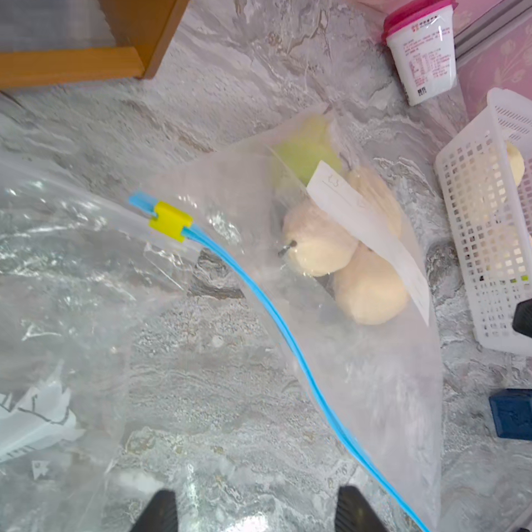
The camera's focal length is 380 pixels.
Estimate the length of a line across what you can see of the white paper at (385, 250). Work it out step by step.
Real size ≈ 13.9 cm
Edge pixels: (314, 172), (429, 298)
Apparent size = √((429 - 314)² + (298 - 172)²) = 171 px
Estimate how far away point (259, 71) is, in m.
0.41
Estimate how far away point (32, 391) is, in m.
0.24
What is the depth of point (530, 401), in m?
0.49
